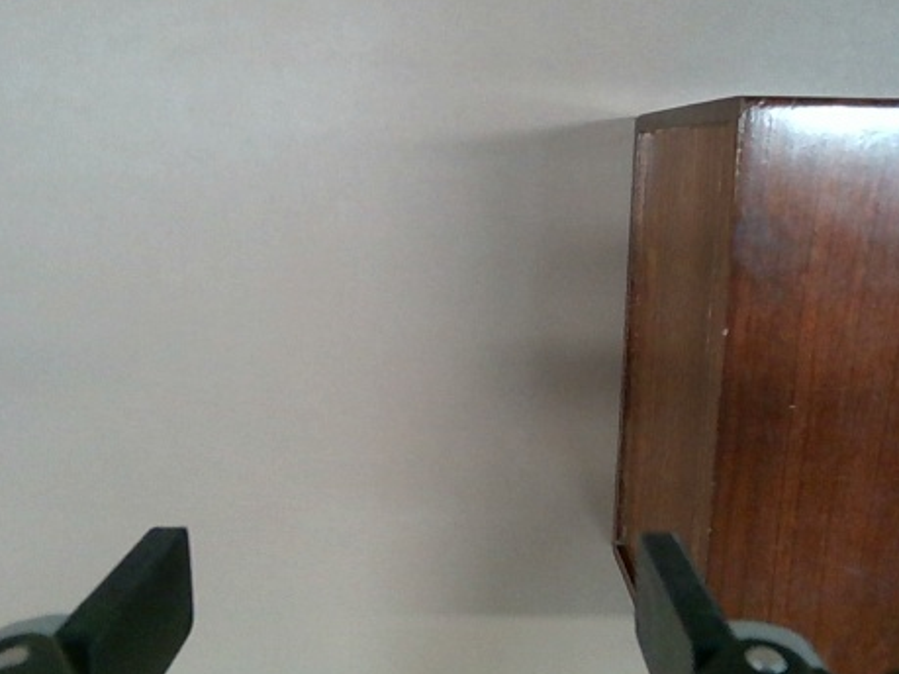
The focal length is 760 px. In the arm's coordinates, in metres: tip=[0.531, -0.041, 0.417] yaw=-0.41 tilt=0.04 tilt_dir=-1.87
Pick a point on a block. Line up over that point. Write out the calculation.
Block: pixel (852, 418)
Where the gripper would land: (445, 292)
Offset right in the image ≈ 0.209 m
Offset up in the image ≈ -0.038 m
Image right, in the arm's axes = (cos(yaw), sin(yaw)) = (cos(-0.41), sin(-0.41)) = (0.917, -0.399)
Image up, in the arm's axes = (-sin(yaw), cos(yaw)) = (0.399, 0.917)
Move = offset right × image right + offset up × image up = 0.209 × (0.917, -0.399) + (-0.038) × (0.399, 0.917) = (0.176, -0.118) m
Target = tip + move = (0.531, -0.041) + (0.176, -0.118) = (0.707, -0.159) m
Distance to move = √(0.176² + (-0.118)²) = 0.212 m
Lined up before moving (within 0.02 m)? 0.212 ≥ 0.02, so no
